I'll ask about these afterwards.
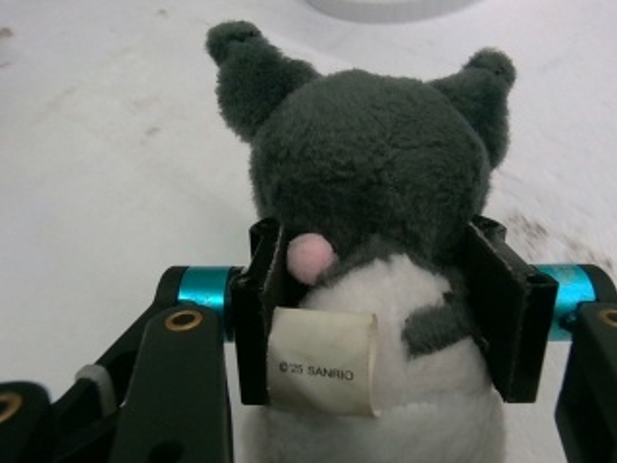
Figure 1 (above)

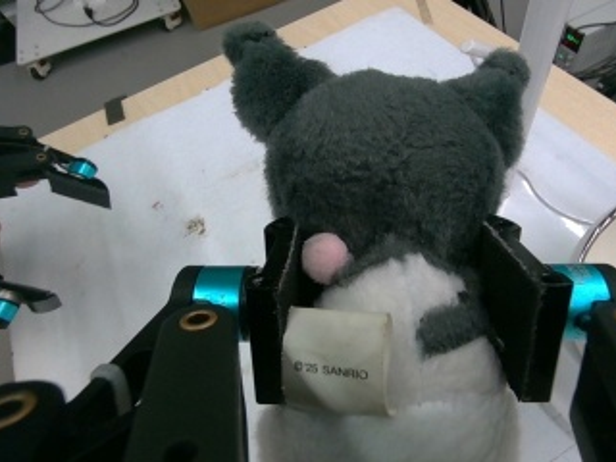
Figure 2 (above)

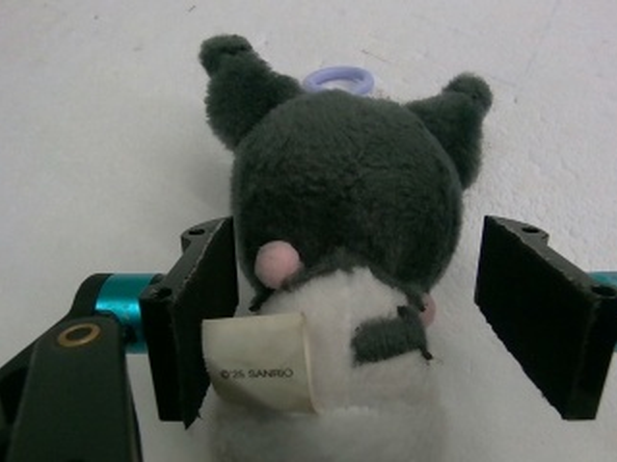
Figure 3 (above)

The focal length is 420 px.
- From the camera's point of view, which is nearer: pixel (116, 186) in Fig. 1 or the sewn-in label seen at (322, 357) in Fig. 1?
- The sewn-in label seen at (322, 357) in Fig. 1 is closest.
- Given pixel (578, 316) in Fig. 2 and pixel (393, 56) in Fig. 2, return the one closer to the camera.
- It's pixel (578, 316) in Fig. 2.
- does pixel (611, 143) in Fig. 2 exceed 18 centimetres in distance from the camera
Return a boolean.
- True
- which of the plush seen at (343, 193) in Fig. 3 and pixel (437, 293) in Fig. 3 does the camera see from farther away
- pixel (437, 293) in Fig. 3
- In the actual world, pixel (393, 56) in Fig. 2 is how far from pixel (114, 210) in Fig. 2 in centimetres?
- ~33.3 centimetres
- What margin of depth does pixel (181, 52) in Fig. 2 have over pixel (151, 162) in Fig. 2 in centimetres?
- Around 124.1 centimetres deeper.
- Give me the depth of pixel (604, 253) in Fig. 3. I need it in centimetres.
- The camera is 13.4 centimetres from pixel (604, 253) in Fig. 3.
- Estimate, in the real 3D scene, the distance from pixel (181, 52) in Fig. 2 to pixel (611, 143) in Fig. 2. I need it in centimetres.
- Around 165.0 centimetres, point to point.
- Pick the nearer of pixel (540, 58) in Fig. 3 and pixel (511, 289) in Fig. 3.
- The closer one is pixel (511, 289) in Fig. 3.
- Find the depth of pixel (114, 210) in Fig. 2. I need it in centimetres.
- Somewhere near 41.3 centimetres.
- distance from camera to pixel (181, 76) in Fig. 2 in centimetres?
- 54.3 centimetres.
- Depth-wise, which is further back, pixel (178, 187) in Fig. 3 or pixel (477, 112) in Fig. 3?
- Probably pixel (178, 187) in Fig. 3.
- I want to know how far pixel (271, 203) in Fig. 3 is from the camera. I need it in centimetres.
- Somewhere near 7.6 centimetres.
